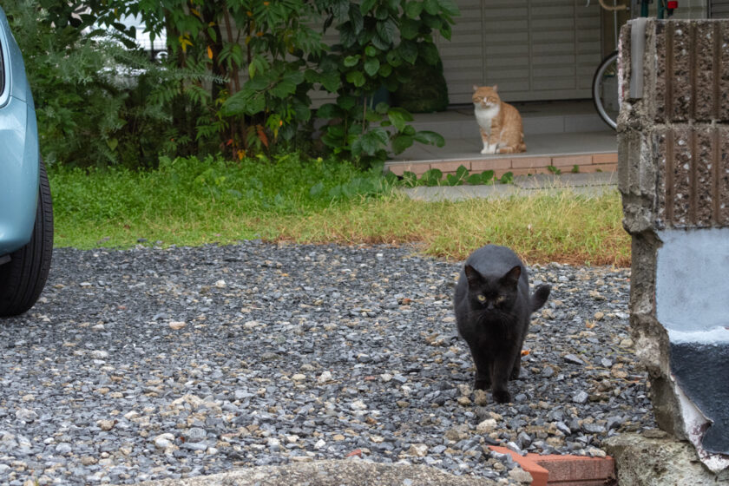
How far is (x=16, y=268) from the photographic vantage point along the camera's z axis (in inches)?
299

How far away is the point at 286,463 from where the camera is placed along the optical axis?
4.96 m

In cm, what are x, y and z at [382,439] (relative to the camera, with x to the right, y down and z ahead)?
(6, 62, 540)

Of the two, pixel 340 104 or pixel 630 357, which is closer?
pixel 630 357

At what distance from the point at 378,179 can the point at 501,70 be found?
896cm

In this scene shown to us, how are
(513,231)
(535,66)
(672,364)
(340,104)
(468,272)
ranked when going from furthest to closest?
(535,66)
(340,104)
(513,231)
(468,272)
(672,364)

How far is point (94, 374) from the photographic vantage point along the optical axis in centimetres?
651

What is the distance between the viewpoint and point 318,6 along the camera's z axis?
1409 centimetres

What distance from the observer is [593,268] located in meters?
9.78

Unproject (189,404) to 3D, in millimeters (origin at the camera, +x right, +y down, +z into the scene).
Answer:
(-596, 551, 5816)

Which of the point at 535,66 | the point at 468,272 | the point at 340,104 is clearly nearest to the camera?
the point at 468,272

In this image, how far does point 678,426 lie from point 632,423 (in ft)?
2.32

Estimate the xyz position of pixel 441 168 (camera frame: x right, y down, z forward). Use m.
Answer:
(0.68, -0.65, 15.05)

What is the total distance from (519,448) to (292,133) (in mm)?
9791

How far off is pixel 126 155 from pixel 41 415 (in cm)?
1013

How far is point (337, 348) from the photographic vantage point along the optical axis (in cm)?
737

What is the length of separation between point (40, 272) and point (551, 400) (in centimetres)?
273

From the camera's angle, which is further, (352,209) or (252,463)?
(352,209)

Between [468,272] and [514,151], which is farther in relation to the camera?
[514,151]

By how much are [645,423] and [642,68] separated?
1379 mm

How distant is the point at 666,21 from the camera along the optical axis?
4500 mm

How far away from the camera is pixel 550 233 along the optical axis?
10.6 metres

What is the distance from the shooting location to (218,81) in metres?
14.9
